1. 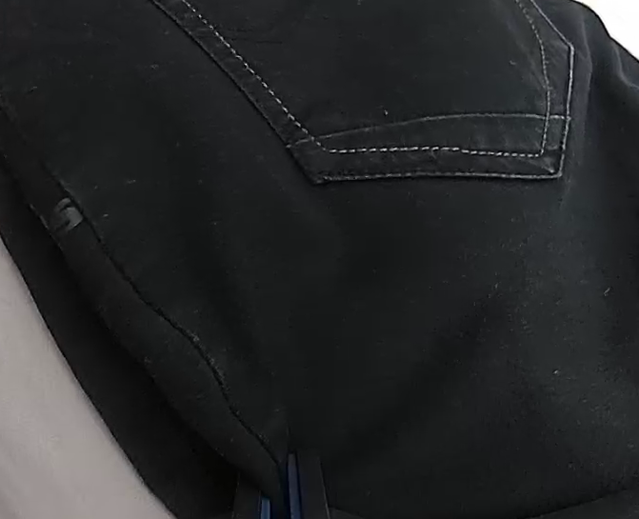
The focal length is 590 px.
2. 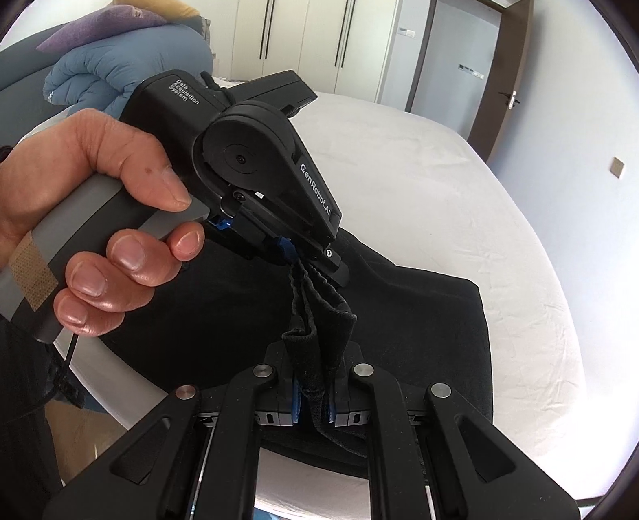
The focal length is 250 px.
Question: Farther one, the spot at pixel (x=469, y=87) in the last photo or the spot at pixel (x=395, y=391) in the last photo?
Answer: the spot at pixel (x=469, y=87) in the last photo

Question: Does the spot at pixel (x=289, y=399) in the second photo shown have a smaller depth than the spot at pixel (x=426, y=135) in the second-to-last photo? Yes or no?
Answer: yes

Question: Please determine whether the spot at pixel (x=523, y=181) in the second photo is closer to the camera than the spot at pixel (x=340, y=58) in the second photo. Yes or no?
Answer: yes

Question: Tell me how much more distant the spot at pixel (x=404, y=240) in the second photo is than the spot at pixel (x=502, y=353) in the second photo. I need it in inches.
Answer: approx. 5 inches

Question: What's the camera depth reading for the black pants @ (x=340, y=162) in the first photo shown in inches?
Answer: approx. 7 inches

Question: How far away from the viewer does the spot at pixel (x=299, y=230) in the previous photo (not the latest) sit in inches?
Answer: approx. 6 inches

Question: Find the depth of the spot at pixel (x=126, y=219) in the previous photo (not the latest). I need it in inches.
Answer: approx. 6 inches

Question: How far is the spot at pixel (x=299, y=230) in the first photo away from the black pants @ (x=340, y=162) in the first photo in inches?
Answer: approx. 1 inch

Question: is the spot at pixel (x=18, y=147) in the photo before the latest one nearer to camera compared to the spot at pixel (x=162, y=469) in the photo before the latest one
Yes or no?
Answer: no

